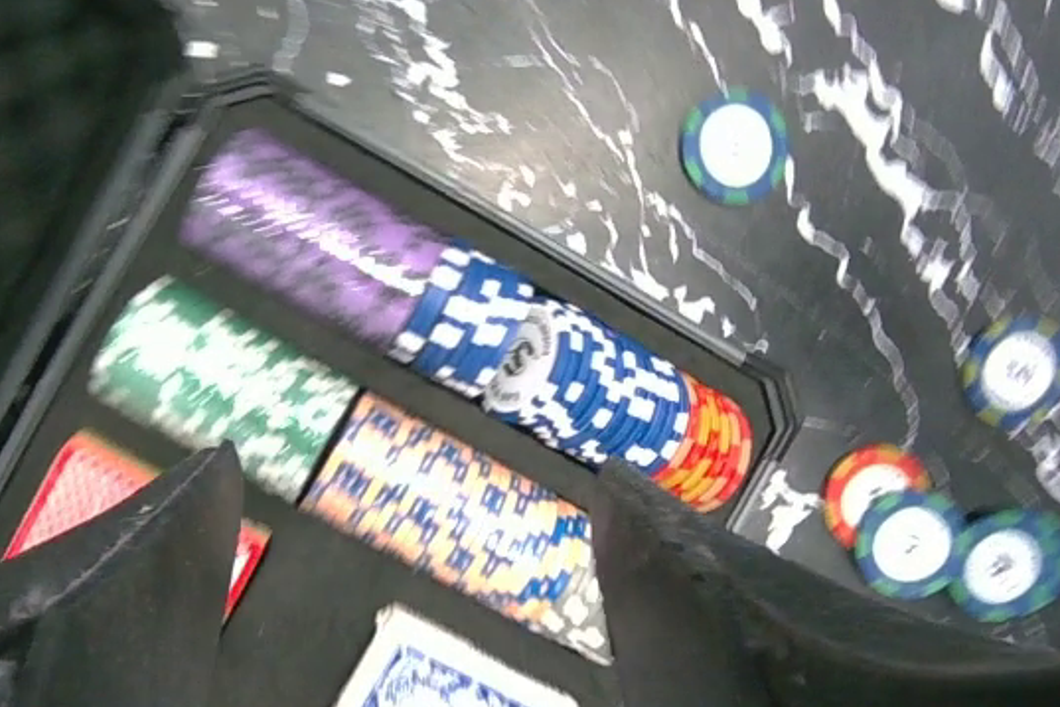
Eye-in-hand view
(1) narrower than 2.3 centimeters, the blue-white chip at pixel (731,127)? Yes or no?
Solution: No.
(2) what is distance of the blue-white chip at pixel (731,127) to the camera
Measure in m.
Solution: 0.309
